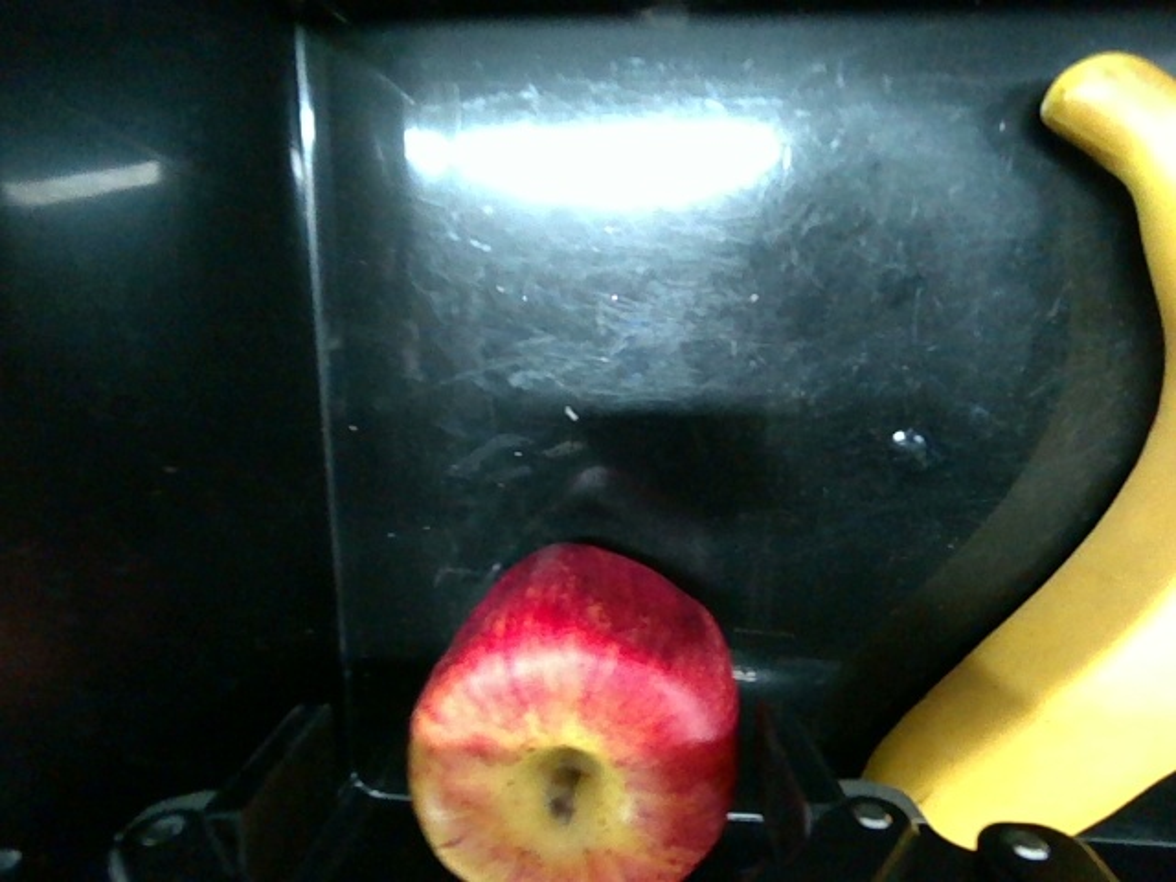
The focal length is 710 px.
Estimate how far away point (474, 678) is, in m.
0.130
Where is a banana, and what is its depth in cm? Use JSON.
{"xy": [1048, 730], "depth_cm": 15.2}
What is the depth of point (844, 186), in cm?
16.4
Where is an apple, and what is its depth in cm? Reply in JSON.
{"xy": [577, 712], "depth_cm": 12.8}
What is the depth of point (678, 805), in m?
0.130
